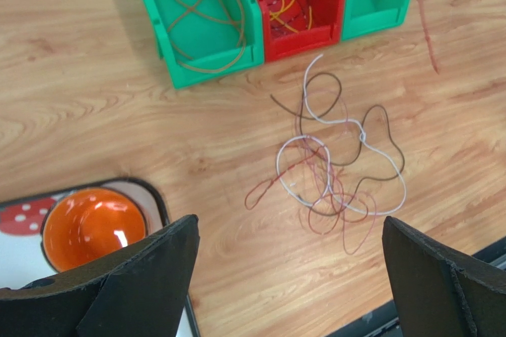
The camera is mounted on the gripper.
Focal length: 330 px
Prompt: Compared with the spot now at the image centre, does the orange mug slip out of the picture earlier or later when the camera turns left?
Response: Later

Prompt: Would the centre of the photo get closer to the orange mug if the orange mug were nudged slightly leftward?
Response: No

